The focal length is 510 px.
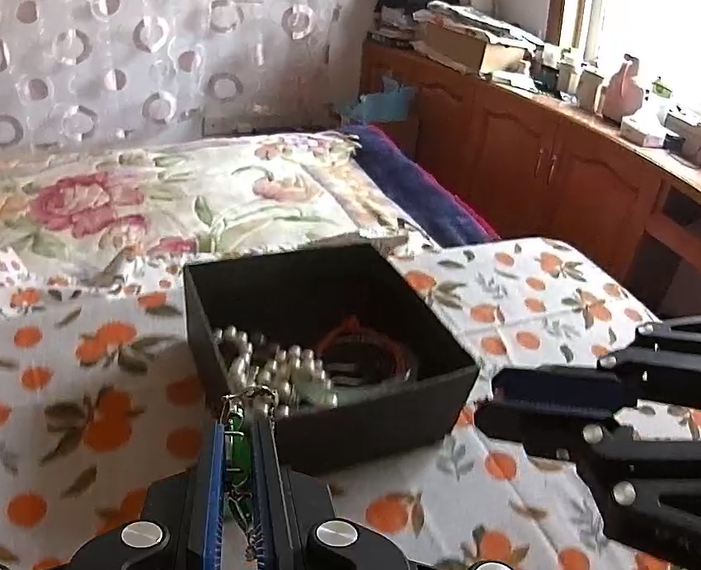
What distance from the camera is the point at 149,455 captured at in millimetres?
239

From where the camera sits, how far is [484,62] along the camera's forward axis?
166.0 cm

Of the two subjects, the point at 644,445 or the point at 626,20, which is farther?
the point at 626,20

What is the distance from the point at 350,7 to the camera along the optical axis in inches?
80.77

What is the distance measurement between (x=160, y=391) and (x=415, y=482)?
0.15 m

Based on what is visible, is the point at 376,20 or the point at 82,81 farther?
the point at 376,20

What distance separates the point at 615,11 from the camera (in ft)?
5.26

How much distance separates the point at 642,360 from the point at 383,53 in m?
2.18

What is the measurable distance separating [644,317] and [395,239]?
0.50m

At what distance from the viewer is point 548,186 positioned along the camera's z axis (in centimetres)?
153.3

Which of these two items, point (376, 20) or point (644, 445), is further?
point (376, 20)

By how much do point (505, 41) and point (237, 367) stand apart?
1.77 metres

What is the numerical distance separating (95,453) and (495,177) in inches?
66.55

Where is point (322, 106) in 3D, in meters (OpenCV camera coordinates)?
(-0.105, -0.812, 2.228)

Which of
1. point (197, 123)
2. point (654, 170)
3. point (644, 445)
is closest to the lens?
point (644, 445)

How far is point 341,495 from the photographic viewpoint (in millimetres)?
243

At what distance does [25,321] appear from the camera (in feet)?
0.99

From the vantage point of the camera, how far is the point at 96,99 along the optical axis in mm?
1749

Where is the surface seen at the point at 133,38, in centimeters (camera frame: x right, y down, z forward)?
(-79.9, -98.7, 169.2)

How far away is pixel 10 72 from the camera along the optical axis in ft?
4.89

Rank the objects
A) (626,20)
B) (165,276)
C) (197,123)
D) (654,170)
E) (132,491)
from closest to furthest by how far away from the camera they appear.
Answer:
(132,491) < (165,276) < (654,170) < (626,20) < (197,123)

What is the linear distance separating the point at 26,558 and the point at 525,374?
0.23 meters

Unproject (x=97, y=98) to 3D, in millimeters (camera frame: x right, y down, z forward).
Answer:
(-969, -765, 1746)
